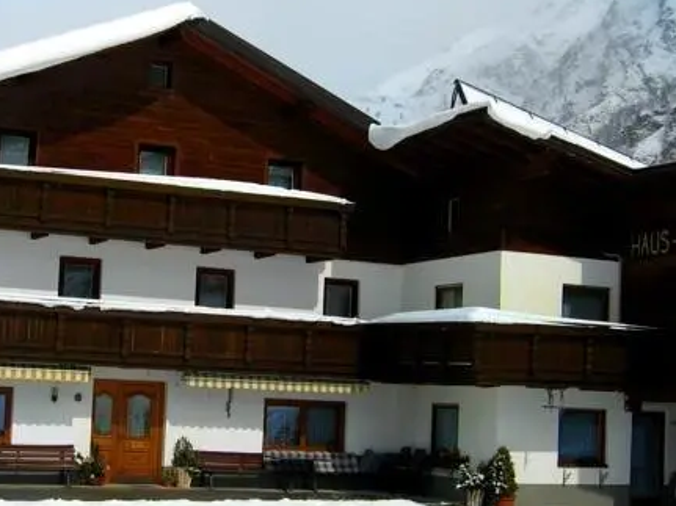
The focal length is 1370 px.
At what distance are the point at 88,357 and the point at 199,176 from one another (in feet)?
17.8

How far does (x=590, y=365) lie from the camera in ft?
93.8

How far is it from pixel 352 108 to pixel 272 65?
80.4 inches

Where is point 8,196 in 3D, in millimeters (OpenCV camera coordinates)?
(-6596, -1133, 27076)

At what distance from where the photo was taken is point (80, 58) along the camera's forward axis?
28805 millimetres

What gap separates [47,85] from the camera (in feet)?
95.2

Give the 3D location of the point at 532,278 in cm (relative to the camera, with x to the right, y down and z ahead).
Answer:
(419, 54, 2970)

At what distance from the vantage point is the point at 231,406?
97.3 ft

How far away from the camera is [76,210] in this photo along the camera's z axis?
2762cm

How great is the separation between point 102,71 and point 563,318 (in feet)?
37.0

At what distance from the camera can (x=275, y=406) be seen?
99.7ft

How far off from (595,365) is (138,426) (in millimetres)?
9712

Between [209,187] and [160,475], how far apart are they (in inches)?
245

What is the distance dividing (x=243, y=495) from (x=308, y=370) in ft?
9.96

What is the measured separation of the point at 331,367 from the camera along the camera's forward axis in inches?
1160

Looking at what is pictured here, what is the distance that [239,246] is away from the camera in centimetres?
2897

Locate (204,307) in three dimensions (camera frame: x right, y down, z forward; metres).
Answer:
(-2.91, 1.20, 29.66)

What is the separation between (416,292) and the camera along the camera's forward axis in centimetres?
3200
